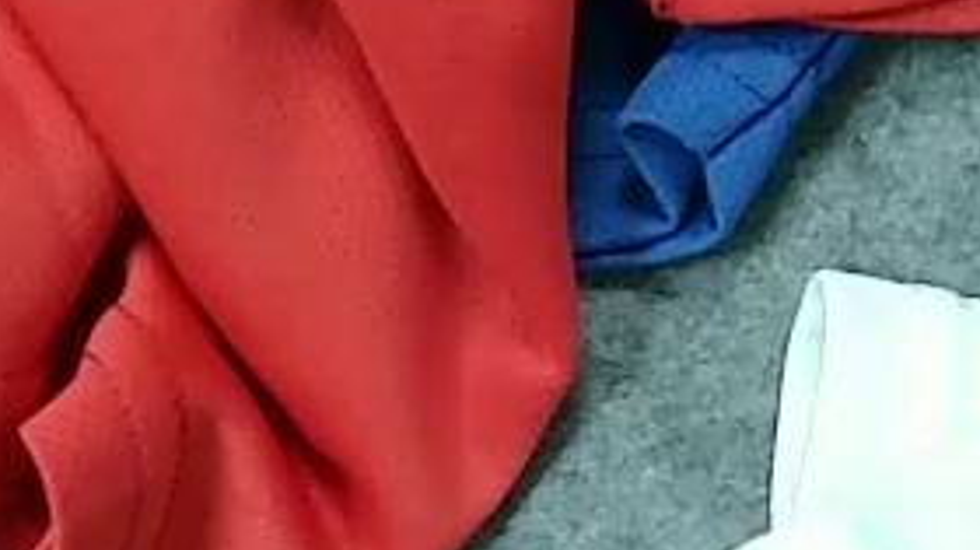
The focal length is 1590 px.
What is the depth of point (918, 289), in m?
0.19
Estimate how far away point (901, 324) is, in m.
0.18
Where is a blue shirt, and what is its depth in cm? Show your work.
Position in the image: (684, 145)
Endpoints: (592, 270), (707, 30)
Size in the image = √((707 − 592)² + (270 − 30)²) = 266 px
Real size ≈ 3.1 cm
Distance = focal length × real size ÷ size in the image = 1590 × 3.1 ÷ 266 = 18.5 cm
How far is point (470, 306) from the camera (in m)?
0.18
